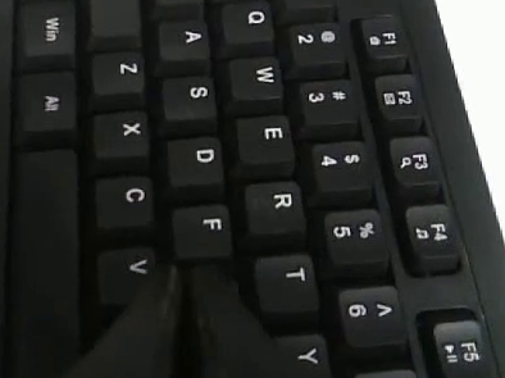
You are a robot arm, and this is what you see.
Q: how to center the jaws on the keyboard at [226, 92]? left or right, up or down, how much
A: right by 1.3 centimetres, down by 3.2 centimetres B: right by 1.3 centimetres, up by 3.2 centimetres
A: B
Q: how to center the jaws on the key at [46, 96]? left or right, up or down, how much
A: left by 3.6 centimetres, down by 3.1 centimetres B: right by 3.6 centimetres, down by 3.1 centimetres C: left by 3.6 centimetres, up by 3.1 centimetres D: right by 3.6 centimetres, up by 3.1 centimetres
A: C
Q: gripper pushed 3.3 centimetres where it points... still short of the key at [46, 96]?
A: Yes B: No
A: A
